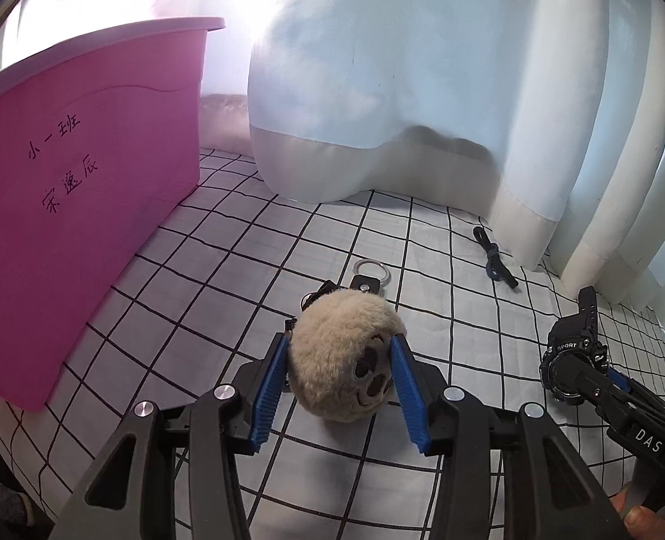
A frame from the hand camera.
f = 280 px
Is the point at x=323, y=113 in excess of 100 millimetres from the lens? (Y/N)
Y.
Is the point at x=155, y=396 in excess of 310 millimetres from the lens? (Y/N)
N.
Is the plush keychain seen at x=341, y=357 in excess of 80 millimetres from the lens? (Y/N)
Y.
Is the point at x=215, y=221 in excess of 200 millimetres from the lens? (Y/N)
Y.
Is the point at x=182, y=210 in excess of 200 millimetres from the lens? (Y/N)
Y.
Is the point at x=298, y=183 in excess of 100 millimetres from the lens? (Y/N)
Y.
